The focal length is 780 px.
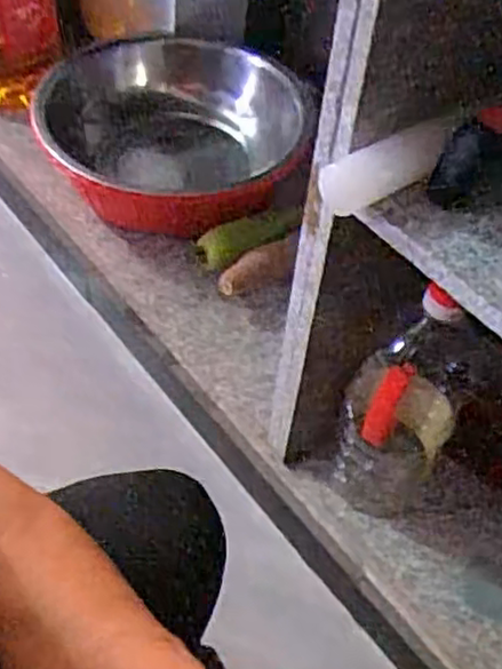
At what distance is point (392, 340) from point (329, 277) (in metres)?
0.085

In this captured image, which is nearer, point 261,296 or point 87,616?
point 87,616

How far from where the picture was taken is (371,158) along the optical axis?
1.688 feet

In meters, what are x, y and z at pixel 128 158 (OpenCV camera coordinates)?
(-0.181, -0.259, 1.168)

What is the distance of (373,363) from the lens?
67.6 cm

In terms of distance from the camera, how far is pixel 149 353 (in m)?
0.932

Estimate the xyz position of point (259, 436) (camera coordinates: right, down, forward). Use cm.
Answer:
(0.9, 10.9, 83.4)

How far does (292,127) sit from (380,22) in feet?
2.045

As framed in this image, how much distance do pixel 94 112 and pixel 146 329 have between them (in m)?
0.400

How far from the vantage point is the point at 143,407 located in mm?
944

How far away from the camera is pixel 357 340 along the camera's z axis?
2.166ft

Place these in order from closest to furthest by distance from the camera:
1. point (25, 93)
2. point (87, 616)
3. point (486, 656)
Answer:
point (87, 616) < point (486, 656) < point (25, 93)

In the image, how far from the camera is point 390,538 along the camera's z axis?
75.7cm

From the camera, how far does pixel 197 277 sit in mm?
952

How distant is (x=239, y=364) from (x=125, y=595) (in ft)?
1.850

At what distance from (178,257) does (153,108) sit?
29.4 cm

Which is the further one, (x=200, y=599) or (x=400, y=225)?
(x=400, y=225)

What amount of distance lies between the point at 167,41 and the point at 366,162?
0.693m

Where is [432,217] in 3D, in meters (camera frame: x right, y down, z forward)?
(0.119, -0.076, 0.521)

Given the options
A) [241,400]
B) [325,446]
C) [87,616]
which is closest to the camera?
[87,616]

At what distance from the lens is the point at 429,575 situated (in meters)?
0.737

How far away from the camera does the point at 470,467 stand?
2.386 ft

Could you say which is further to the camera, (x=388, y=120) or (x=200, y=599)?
(x=388, y=120)
